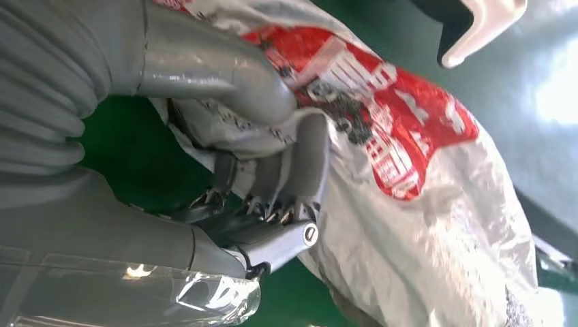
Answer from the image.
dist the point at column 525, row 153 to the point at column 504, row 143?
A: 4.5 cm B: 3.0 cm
B
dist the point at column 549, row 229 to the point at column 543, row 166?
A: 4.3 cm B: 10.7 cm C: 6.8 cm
C
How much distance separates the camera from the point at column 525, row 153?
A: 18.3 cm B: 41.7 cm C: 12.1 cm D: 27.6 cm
D
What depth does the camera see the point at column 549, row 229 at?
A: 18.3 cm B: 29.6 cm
B
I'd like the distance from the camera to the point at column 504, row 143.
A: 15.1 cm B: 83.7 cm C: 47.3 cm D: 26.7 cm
D
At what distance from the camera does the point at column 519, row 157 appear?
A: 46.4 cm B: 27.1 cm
B
